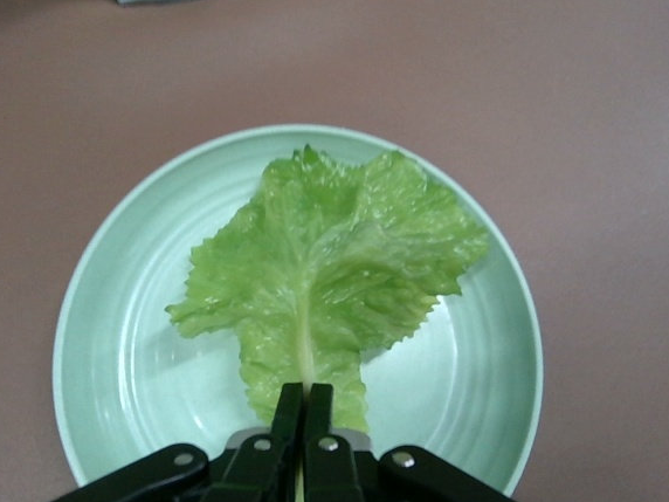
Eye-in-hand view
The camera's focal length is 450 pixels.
Operator: Give the depth of the lettuce at [331, 275] relative to the camera.
Robot: 0.200 meters
Operator: Looking at this photo, what's the depth of point [301, 91]?
Robot: 0.259 meters
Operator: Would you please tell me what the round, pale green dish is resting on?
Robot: A brownish flat surface.
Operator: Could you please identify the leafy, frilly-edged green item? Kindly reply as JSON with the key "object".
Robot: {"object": "lettuce leaf"}
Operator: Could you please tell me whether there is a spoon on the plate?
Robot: No, there isn't.
Operator: Say the depth of point [109, 267].
Robot: 0.189 meters
